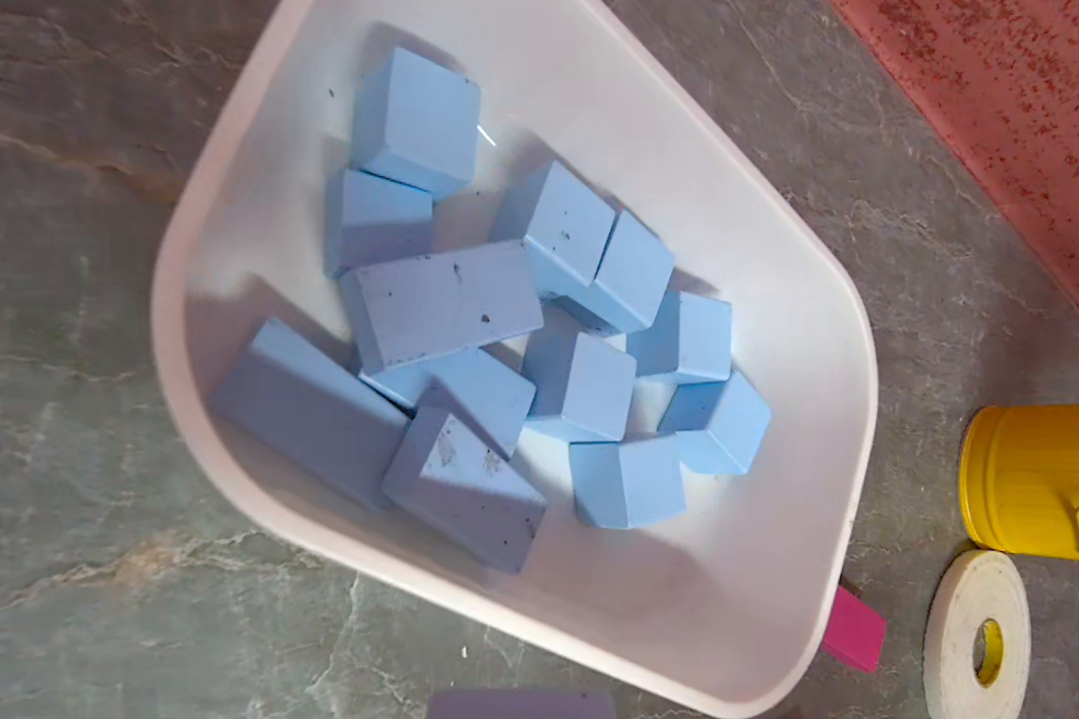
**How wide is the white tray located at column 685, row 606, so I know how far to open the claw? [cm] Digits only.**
16

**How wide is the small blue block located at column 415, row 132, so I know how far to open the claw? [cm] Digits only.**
4

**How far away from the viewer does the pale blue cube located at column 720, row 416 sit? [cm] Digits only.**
27

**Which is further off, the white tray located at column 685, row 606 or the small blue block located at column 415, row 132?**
white tray

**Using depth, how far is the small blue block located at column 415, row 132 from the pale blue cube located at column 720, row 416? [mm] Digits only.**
152

